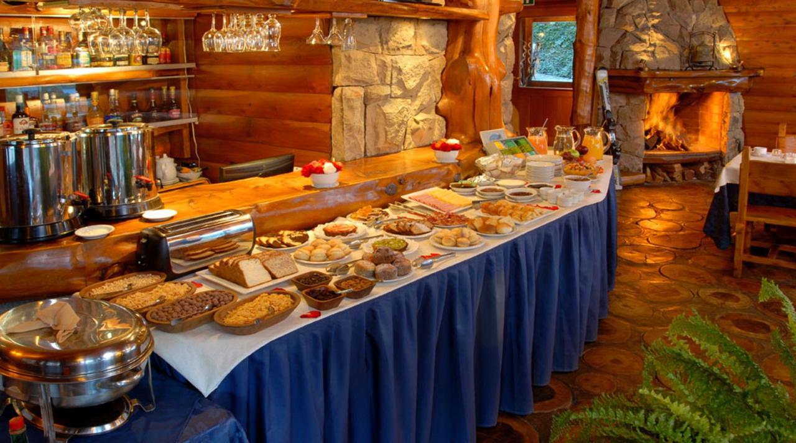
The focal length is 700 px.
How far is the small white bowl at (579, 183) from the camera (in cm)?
419.1
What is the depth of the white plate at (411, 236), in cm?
323.8
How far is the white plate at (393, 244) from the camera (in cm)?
301.4
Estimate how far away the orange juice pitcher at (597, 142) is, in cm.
514.1
